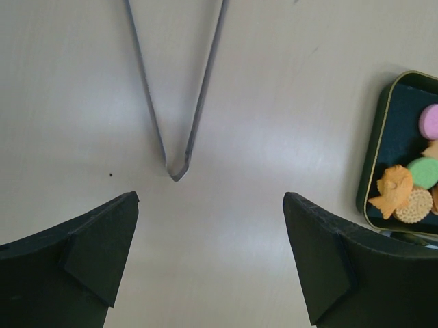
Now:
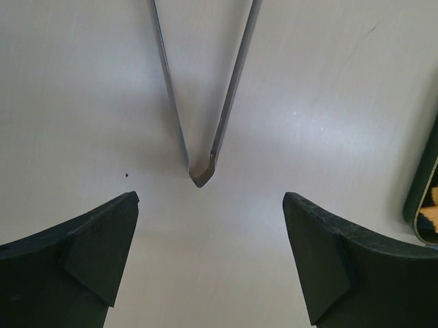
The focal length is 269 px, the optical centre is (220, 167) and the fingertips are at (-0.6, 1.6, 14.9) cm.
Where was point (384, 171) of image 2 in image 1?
[336, 168]
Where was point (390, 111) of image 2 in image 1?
[336, 116]
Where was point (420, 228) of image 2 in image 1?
[371, 217]
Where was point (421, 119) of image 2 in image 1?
[362, 122]
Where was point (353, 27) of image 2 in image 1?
[299, 50]
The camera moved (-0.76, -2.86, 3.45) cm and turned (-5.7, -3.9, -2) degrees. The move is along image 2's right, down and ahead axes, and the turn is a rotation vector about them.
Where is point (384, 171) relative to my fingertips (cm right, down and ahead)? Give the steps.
Match in image 1: (336, 168)
Lens distortion: small
Without the rotation = (336, 168) rotated by (5.7, 3.9, 2) degrees = (359, 145)
Parallax in y = 145 − 171 = -26 px
Pixels from centre = 145 − 167 = -22 px
Depth = (focal length × move down − pixels from centre × move ahead) ÷ parallax = (269 × (-2.86) − (-22) × 3.45) ÷ (-26) = (-769.34 − (-75.9)) ÷ (-26) = -693.44 ÷ (-26) = 26.7 cm
Right of the camera = (x − centre x) × depth ÷ focal length = (384 − 220) × 26.7 ÷ 269 = 16.3 cm
Down from the camera = (y − centre y) × depth ÷ focal length = (171 − 167) × 26.7 ÷ 269 = 0.4 cm
From the fingertips = (right, down, depth) − fingertips = (16.3, 0.4, 26.7) − (-0.6, 1.6, 14.9) = (16.9, -1.2, 11.8) cm
Between the fingers? no
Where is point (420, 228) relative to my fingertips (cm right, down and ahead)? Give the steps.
Match in image 1: (371, 217)
Lens distortion: small
Without the rotation = (371, 217) rotated by (5.7, 3.9, 2) degrees = (392, 197)
Parallax in y = 197 − 228 = -31 px
Pixels from centre = 197 − 167 = 30 px
Depth = (focal length × move down − pixels from centre × move ahead) ÷ parallax = (269 × (-2.86) − 30 × 3.45) ÷ (-31) = (-769.34 − 103.5) ÷ (-31) = -872.84 ÷ (-31) = 28.2 cm
Right of the camera ≈ 21.3 cm
Down from the camera ≈ 6.5 cm
From the fingertips = (right, down, depth) − fingertips = (21.3, 6.5, 28.2) − (-0.6, 1.6, 14.9) = (21.9, 4.9, 13.3) cm
Between the fingers? no
